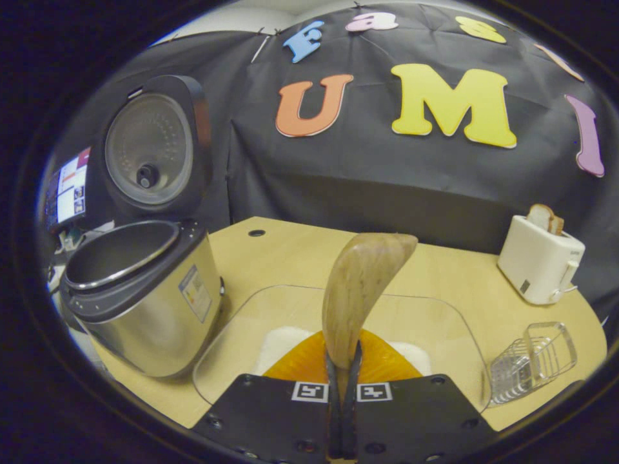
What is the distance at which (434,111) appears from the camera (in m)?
0.436

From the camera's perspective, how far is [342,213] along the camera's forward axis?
0.724 metres

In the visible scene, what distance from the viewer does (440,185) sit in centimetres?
49.5

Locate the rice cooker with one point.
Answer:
[143, 290]

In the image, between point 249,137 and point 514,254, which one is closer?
point 514,254

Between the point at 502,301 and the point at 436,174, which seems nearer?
the point at 502,301

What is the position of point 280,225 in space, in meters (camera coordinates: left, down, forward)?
(0.102, -0.029, 0.734)

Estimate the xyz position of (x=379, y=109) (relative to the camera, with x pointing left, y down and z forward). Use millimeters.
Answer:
(-198, -447, 539)

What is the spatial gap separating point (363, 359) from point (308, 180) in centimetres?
74.0

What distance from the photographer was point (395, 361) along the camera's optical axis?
0.273 ft

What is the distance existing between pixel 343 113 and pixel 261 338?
29.19 inches

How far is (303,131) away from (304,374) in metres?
0.826

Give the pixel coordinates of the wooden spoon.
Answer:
(359, 290)

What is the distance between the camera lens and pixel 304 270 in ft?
1.419

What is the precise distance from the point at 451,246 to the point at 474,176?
0.248 meters

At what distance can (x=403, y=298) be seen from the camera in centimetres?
32.0

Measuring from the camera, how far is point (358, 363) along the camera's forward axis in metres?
0.085

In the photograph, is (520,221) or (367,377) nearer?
(367,377)

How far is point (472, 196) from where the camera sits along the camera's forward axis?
445mm
